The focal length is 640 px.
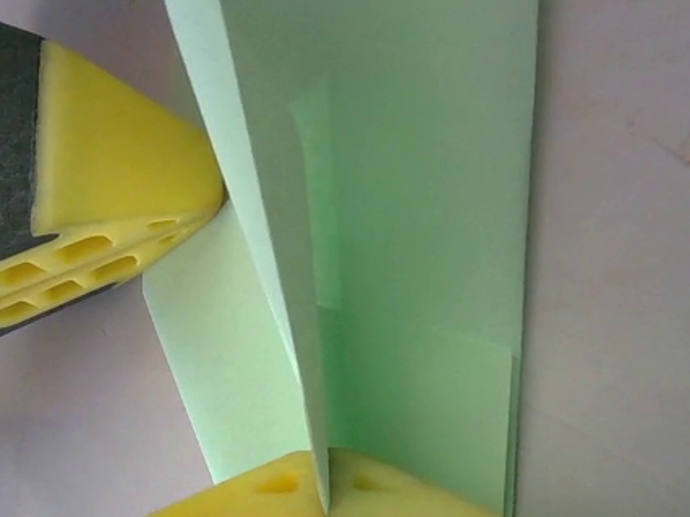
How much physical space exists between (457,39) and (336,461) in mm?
64

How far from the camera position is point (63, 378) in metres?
0.176

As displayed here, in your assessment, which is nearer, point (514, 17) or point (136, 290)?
point (514, 17)

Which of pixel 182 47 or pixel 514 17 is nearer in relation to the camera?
pixel 514 17

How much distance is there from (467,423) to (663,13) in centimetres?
5.7

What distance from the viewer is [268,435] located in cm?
11.6

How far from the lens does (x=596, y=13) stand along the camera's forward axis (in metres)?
0.082

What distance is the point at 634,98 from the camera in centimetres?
7.8

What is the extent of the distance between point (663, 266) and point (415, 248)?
0.035 m

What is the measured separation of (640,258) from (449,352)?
2.9 cm

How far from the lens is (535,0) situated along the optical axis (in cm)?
8.8

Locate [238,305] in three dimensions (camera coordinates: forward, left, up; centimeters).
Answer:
(12.5, 2.1, -0.9)

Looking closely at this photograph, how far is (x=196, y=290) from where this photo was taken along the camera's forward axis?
0.446 feet

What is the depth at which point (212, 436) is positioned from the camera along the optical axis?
0.414ft

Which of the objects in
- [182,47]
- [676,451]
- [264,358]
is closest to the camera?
[676,451]

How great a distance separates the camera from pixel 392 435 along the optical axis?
97 mm

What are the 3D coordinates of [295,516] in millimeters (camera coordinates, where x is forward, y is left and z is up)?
(72, 6, -29)

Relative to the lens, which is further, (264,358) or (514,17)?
(264,358)

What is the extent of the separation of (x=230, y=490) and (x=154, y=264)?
8.0 cm

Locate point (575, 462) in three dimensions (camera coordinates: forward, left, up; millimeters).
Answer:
(78, -28, -25)

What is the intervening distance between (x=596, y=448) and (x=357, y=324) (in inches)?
1.61

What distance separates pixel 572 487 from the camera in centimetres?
7.8

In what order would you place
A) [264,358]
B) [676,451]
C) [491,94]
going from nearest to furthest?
[676,451] → [491,94] → [264,358]
